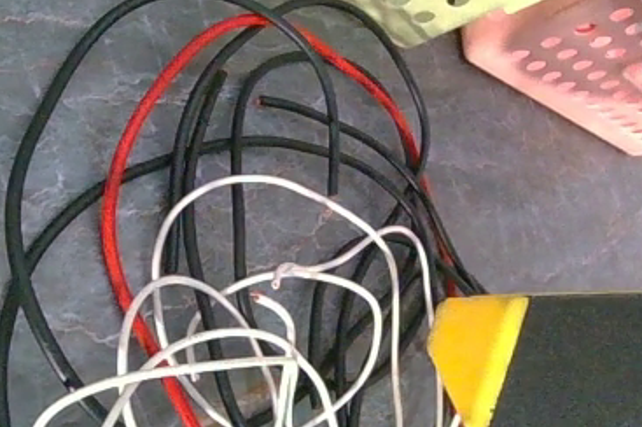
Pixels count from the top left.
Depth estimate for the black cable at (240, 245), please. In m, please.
0.180 m

